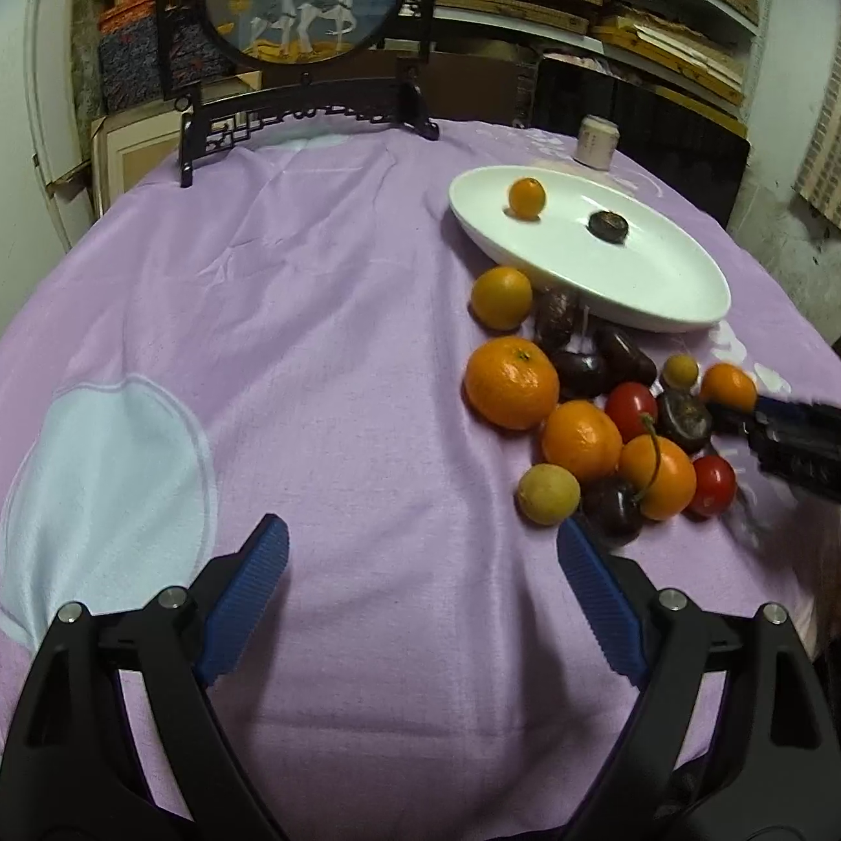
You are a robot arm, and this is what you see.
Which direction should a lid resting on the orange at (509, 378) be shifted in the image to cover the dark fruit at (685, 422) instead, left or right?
right
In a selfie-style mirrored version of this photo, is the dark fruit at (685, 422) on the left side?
yes
